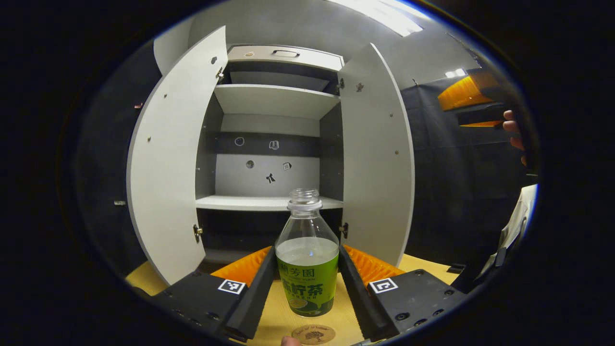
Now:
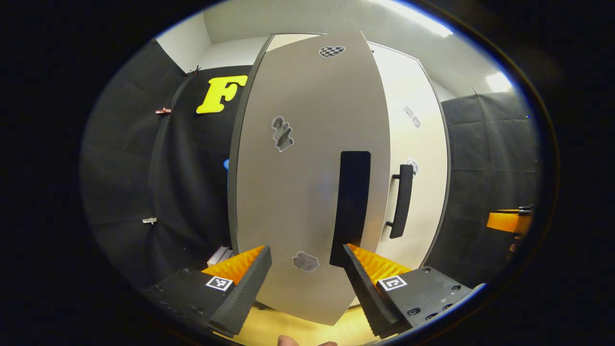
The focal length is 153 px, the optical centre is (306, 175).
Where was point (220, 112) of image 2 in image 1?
hidden
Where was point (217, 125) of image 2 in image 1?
hidden
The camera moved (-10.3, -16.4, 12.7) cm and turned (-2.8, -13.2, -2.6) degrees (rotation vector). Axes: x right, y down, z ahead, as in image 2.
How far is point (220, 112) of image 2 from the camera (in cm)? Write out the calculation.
Same point in image 1: hidden, so can't triangulate
Depth by eye ≈ 74.1 cm
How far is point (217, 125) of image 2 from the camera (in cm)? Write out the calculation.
Same point in image 1: hidden, so can't triangulate
Depth by eye ≈ 73.6 cm
